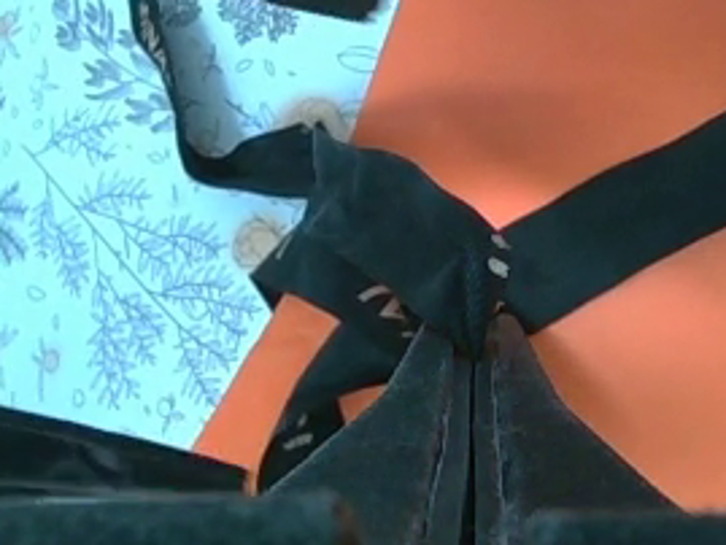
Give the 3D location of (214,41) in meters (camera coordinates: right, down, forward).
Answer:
(-0.053, -0.083, 0.386)

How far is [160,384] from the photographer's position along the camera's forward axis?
0.377m

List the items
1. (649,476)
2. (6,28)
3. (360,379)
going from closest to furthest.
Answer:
(649,476) < (360,379) < (6,28)

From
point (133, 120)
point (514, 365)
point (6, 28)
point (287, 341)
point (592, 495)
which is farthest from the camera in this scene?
point (6, 28)

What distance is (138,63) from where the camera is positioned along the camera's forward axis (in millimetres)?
410

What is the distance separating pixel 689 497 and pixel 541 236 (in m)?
0.063

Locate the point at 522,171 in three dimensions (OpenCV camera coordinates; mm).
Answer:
(36, -23, 238)

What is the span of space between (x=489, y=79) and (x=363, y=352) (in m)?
0.070

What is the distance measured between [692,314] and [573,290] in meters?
0.027

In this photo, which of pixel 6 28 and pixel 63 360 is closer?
pixel 63 360

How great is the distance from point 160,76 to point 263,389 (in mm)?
173

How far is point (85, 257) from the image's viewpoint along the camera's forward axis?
1.351 feet

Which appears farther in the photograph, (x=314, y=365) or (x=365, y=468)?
(x=314, y=365)

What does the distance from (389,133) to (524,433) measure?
0.562 ft

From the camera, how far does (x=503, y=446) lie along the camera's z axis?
95 millimetres

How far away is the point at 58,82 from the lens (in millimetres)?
440

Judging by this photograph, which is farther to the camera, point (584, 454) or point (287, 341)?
point (287, 341)

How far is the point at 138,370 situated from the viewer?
0.384 m

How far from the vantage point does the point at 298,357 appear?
0.266m

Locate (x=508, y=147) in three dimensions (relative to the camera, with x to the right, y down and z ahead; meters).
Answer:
(0.033, -0.029, 0.240)

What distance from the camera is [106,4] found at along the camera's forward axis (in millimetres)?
430

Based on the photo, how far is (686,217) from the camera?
20.9 cm
